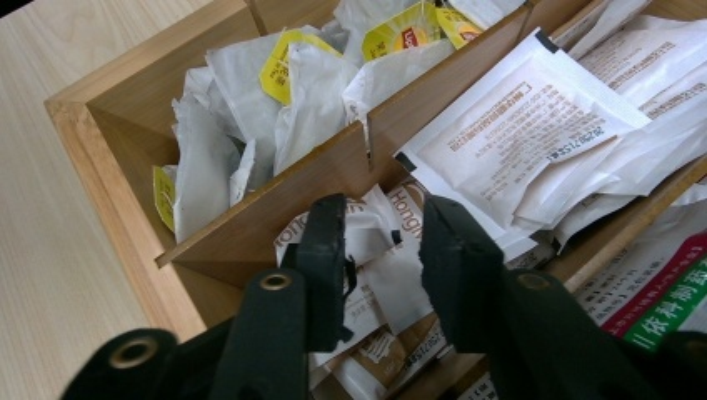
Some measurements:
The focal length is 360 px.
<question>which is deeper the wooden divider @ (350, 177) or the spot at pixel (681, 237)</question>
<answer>the wooden divider @ (350, 177)</answer>
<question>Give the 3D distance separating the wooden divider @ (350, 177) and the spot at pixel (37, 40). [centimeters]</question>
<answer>26.7 centimetres</answer>
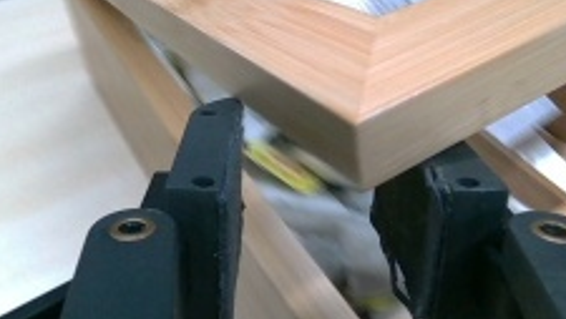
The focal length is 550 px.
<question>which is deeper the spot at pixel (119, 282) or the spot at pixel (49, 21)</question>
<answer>the spot at pixel (49, 21)</answer>
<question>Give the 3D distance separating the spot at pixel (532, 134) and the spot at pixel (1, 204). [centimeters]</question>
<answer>22.3 centimetres</answer>
